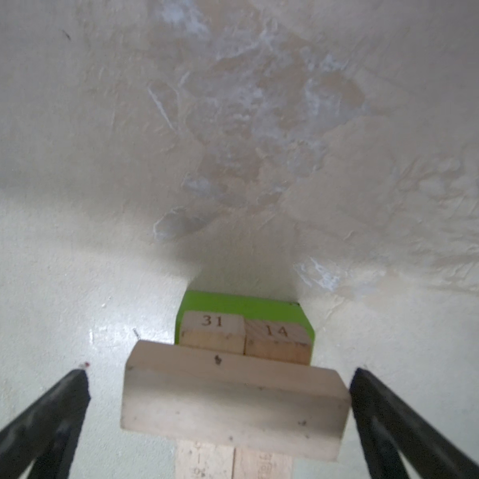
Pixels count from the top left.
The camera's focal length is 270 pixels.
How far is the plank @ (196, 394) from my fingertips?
0.3 inches
